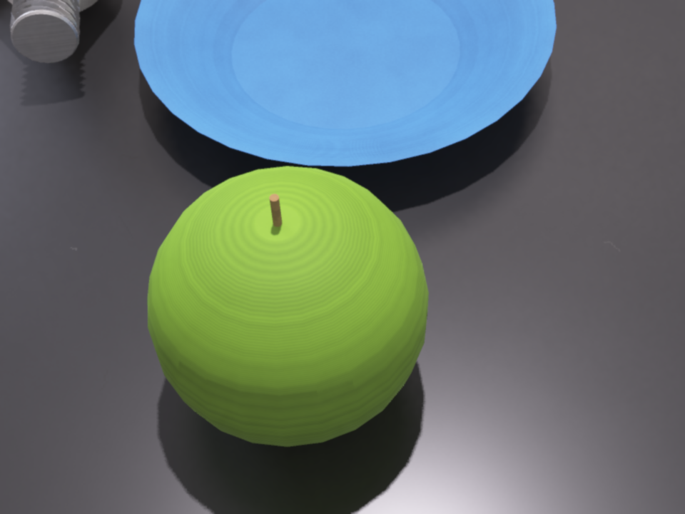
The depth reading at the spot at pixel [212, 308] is 10.0in.
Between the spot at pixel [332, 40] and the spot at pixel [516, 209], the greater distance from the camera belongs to the spot at pixel [332, 40].
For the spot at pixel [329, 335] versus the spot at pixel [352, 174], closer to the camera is the spot at pixel [329, 335].
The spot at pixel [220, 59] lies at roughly 15.9in from the camera.
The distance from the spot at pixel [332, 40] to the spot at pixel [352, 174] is 2.8in.
